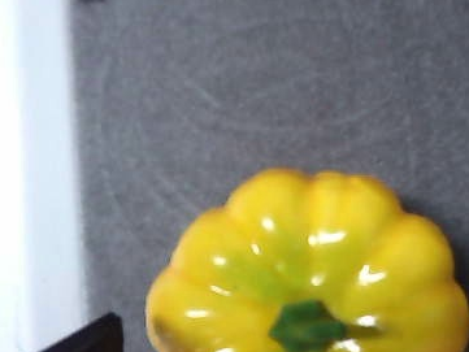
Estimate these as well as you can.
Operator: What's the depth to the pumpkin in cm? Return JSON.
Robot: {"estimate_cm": 13}
